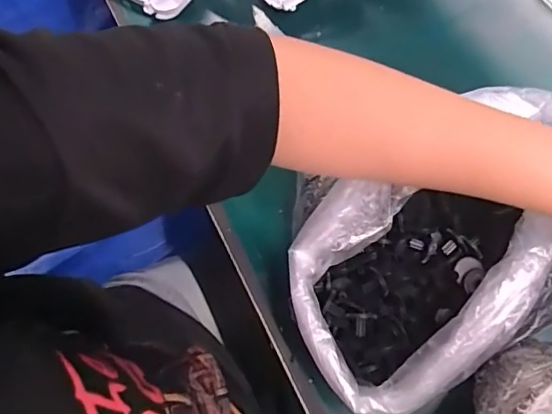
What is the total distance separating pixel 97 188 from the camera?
23.0 cm

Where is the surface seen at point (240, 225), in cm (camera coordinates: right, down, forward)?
(-2.6, 1.3, 39.1)

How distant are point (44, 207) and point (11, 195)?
15mm

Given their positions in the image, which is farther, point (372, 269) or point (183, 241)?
point (183, 241)

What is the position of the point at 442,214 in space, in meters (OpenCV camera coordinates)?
(0.110, 0.005, 0.324)

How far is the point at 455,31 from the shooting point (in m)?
0.426

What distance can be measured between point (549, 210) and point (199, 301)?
1.307ft

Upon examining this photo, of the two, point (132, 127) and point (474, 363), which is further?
point (474, 363)

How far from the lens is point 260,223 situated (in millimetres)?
388

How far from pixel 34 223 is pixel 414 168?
0.181 metres

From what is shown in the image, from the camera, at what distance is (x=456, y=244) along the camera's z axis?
327 mm

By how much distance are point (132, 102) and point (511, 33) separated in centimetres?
34.5

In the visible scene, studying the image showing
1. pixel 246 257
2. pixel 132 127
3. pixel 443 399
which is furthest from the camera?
pixel 246 257

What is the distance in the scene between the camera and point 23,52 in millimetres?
205

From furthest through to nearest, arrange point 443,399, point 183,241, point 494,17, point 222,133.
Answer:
point 183,241 > point 494,17 > point 443,399 > point 222,133

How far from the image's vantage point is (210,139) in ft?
0.834

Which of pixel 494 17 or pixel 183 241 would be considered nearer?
pixel 494 17

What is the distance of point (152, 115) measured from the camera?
0.762ft

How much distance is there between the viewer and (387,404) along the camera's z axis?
295mm

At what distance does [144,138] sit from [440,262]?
0.663 feet

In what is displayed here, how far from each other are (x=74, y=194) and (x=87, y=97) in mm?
41

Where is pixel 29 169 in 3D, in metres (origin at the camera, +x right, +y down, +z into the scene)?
(-0.093, -0.015, 0.206)

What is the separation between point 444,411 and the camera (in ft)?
1.045
